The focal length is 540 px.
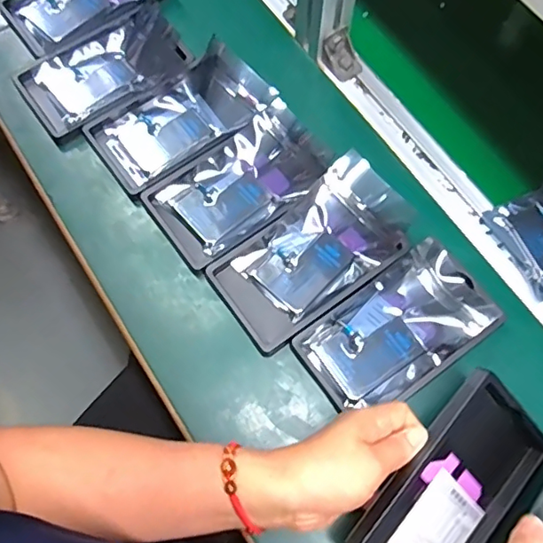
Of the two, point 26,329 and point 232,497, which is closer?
point 232,497

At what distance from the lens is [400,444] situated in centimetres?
37.0

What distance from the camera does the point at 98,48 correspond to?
554 millimetres

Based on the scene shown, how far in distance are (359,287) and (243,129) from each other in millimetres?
184

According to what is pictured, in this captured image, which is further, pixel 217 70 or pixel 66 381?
pixel 66 381

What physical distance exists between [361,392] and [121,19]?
0.440 meters

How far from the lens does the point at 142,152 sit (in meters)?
0.516

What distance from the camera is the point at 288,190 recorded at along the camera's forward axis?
49.8cm

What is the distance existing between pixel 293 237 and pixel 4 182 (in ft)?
3.437

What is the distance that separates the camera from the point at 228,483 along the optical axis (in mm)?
343

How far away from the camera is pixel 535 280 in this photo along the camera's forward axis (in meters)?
0.478

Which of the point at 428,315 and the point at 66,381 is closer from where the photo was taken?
the point at 428,315

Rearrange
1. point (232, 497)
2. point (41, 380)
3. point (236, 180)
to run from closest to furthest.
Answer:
1. point (232, 497)
2. point (236, 180)
3. point (41, 380)

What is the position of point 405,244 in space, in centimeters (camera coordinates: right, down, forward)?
(11.5, -2.3, 46.7)

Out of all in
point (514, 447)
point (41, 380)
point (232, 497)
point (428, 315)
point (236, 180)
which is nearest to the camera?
point (232, 497)

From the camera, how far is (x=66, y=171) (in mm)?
508

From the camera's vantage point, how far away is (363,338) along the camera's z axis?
0.453 metres

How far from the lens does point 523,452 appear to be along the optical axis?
1.370ft

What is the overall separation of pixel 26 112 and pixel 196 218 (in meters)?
0.199

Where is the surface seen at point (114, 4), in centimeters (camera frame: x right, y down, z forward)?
(-16.7, -28.2, 57.4)

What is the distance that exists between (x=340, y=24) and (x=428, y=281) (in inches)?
10.40

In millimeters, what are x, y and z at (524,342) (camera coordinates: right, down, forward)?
(217, 61, 465)

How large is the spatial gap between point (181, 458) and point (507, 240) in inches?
13.36
